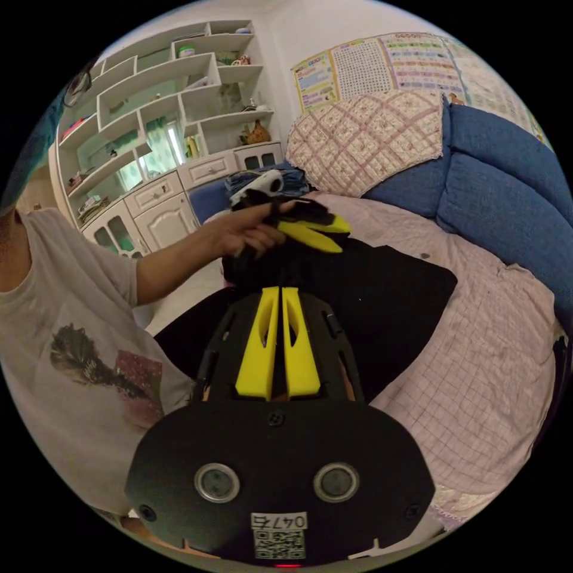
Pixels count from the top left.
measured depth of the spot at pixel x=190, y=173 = 111.0 cm
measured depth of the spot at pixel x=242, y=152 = 126.6 cm
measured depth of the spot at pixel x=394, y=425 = 4.1 cm
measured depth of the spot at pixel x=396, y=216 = 58.6 cm
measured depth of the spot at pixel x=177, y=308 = 138.8 cm
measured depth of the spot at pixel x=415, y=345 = 23.0 cm
